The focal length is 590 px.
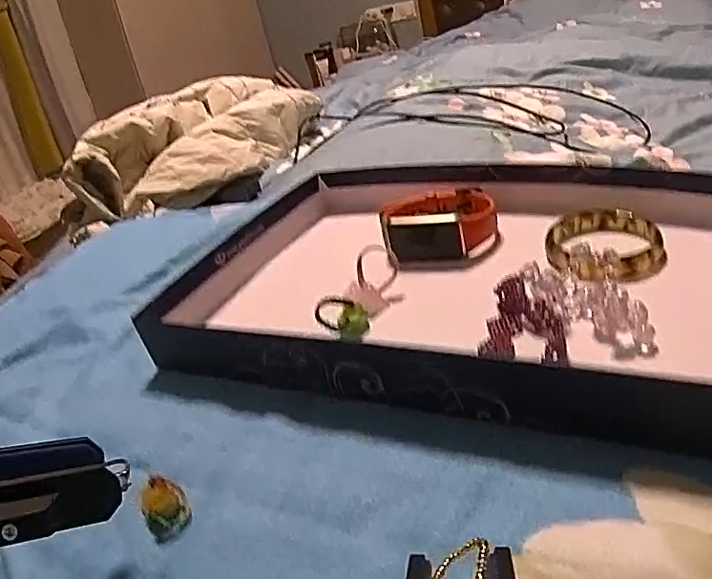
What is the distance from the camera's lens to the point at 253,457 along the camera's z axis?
22.4 cm

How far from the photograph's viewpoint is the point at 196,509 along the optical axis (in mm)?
208

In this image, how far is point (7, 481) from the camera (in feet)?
0.51

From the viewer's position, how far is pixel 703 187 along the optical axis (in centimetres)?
28.3

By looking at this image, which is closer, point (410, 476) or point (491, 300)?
point (410, 476)

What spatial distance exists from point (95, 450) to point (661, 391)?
7.40 inches

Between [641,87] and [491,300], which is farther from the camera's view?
[641,87]

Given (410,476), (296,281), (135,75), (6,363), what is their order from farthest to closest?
(135,75) → (6,363) → (296,281) → (410,476)

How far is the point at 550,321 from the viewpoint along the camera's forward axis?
0.24 metres

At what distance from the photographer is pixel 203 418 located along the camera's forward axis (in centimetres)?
25.6

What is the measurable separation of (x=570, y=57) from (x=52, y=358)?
3.315 feet

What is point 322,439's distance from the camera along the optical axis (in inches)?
8.69

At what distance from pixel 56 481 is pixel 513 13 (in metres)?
2.09

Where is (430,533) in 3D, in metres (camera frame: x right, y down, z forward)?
(0.022, 0.075, 0.168)

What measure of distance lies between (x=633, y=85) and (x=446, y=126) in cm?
49.3

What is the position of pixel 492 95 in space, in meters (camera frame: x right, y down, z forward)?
(0.190, -0.298, 0.830)

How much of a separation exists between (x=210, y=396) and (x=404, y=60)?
164.1cm

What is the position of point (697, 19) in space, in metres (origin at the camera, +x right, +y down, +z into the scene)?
(0.885, -0.824, 1.326)

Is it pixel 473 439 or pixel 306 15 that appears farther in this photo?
pixel 306 15

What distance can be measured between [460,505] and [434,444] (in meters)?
0.03

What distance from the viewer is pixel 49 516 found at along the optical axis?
0.482ft

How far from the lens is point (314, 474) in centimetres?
20.6

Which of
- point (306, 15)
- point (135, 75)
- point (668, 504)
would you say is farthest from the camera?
point (306, 15)
